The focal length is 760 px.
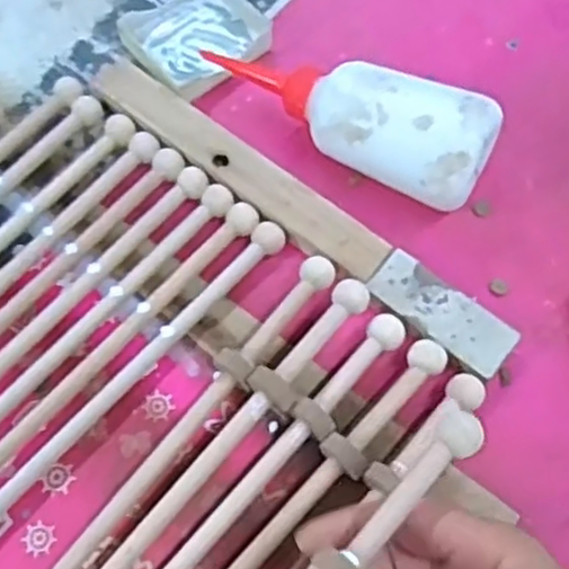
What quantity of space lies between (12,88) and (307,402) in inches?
11.25

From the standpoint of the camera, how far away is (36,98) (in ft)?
1.59

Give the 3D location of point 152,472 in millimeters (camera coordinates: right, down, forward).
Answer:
(-69, 98, 387)

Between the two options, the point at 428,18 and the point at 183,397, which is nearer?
the point at 183,397

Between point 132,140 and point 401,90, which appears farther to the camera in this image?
point 132,140

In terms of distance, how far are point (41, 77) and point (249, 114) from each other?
141 millimetres

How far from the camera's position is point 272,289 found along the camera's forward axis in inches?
16.98

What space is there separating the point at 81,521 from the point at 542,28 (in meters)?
0.41

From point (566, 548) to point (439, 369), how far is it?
4.16 inches

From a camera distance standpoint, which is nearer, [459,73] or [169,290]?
[169,290]

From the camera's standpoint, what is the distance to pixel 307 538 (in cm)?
31.5

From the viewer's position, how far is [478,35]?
506 millimetres

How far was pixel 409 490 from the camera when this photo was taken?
0.30 m

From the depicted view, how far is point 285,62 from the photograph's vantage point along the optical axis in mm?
492

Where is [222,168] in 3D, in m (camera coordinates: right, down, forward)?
(-0.036, -0.068, 0.445)

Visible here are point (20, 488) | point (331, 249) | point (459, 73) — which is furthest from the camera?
point (459, 73)

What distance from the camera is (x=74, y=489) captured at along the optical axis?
38.5cm

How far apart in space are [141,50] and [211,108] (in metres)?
0.06

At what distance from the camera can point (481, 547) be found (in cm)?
30.5

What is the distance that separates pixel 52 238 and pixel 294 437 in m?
0.18

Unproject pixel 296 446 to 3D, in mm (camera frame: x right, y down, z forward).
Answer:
(6, 83, 383)

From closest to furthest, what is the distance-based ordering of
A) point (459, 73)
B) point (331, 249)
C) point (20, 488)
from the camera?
point (20, 488) → point (331, 249) → point (459, 73)

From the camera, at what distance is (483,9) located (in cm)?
51.2
